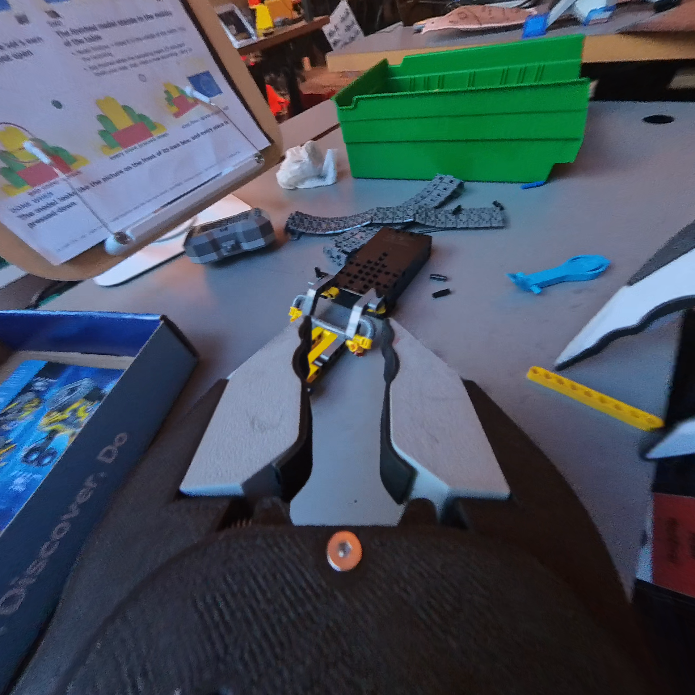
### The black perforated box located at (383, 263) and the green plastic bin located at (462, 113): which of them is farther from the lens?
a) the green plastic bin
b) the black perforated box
a

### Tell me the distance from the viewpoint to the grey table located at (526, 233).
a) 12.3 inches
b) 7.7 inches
a

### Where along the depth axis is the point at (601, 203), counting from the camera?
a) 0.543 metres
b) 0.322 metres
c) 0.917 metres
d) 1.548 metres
b

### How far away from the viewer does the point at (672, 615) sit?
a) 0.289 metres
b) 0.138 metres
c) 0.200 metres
b

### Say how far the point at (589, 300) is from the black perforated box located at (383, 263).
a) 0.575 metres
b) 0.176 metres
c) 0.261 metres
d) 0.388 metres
b

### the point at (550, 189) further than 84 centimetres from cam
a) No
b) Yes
a

